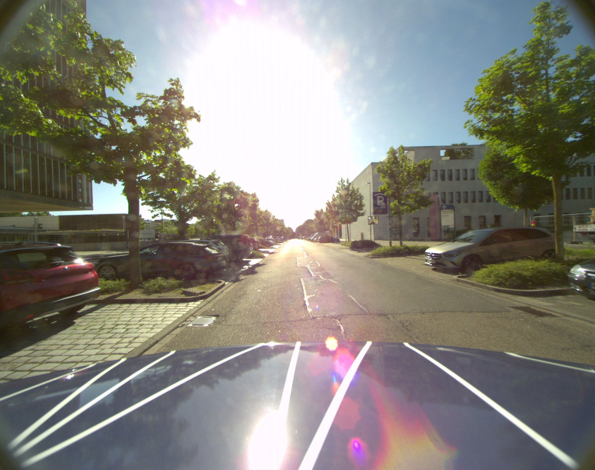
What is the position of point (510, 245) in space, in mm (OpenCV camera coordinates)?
(7446, 298, 7355)

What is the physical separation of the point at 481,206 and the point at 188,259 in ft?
174

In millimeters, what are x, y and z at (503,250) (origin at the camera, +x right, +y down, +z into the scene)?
(7177, 473, 7330)

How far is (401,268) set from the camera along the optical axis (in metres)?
9.61

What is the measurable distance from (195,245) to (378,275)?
758 cm

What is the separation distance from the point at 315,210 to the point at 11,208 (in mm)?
44723

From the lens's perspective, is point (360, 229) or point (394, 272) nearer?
point (394, 272)

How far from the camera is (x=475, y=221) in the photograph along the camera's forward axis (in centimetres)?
4157

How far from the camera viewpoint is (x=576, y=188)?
138 feet

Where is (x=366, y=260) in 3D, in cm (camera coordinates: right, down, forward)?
(426, 145, 1314)

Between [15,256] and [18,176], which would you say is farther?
[18,176]

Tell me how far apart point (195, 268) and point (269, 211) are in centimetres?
2157

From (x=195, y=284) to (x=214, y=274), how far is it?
92 centimetres

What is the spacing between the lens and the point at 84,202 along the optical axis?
21.9m

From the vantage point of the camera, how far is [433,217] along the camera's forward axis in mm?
32382

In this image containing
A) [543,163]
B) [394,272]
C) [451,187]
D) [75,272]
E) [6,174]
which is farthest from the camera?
[451,187]

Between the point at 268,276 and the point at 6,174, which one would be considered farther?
the point at 6,174

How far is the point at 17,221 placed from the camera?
52814 mm

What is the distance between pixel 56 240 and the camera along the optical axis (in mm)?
47134

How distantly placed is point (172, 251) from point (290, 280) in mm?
5317

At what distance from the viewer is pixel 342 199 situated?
27205 millimetres

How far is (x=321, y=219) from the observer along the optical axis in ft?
162

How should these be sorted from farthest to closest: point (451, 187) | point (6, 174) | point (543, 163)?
1. point (451, 187)
2. point (6, 174)
3. point (543, 163)
